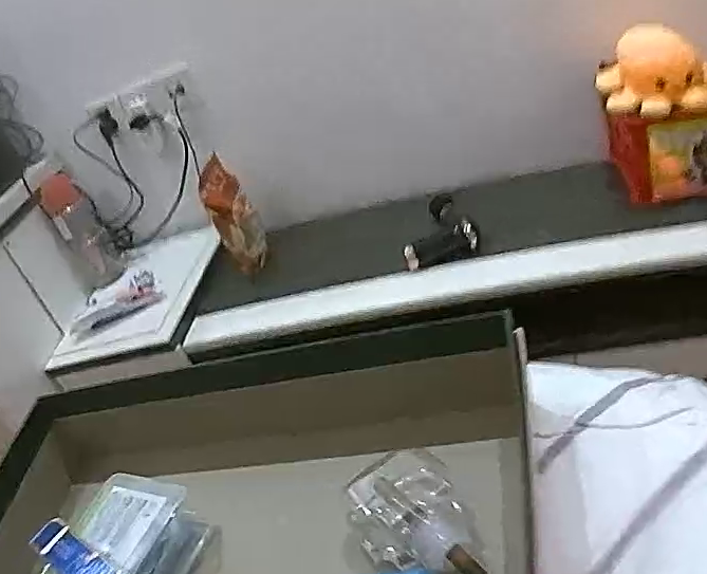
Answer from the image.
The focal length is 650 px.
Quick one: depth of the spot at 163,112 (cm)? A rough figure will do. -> Looks like 124 centimeters.
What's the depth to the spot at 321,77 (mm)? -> The camera is 1187 millimeters from the spot at 321,77.
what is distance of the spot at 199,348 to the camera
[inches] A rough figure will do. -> It's roughly 43 inches from the lens.
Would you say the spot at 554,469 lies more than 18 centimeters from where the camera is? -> yes
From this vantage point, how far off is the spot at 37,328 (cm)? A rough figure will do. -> About 115 centimeters.
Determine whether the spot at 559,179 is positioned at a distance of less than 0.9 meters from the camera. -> no
